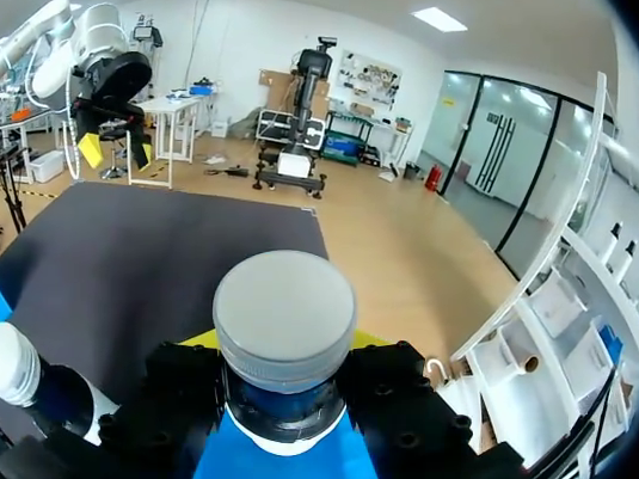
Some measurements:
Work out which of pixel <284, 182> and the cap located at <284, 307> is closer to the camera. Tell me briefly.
That would be the cap located at <284, 307>.
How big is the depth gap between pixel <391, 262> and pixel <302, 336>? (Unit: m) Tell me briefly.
It's 1.87 meters farther away.
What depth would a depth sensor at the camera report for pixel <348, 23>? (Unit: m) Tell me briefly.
2.83 meters from the camera.
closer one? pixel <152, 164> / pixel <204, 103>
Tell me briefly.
Pixel <152, 164> is closer.
